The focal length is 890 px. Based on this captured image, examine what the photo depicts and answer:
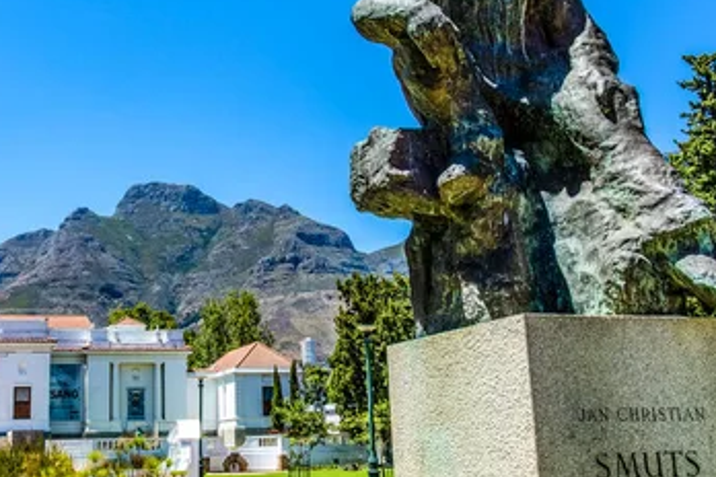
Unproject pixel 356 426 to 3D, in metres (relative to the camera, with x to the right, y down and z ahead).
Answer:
(-0.10, 7.96, 38.65)

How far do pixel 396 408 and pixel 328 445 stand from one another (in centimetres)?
4225

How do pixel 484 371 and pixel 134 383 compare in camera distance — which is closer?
pixel 484 371

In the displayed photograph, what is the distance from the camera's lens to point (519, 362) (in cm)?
360

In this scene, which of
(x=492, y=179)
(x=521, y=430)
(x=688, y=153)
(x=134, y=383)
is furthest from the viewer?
(x=134, y=383)

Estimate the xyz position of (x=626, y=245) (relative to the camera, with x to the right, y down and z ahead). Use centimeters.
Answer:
(115, 3, 404)

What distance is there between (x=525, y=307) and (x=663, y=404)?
2.26ft

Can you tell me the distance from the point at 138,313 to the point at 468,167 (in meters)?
77.2

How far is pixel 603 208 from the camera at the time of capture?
4205 mm

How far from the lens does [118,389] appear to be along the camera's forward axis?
5237 cm

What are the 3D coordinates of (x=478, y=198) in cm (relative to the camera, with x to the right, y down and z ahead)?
(55, -19, 423)

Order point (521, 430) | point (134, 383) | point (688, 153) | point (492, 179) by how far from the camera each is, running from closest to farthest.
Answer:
point (521, 430)
point (492, 179)
point (688, 153)
point (134, 383)

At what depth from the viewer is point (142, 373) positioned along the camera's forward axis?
5326cm

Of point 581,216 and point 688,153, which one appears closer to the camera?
point 581,216

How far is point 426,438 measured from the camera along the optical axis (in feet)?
13.2

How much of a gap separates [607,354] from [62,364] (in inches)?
2025

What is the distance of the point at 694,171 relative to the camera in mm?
32203

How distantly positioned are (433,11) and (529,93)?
2.27ft

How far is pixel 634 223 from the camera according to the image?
4075 millimetres

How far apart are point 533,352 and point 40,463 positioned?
1289 cm

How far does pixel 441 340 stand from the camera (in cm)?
402

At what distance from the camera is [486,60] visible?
15.2ft
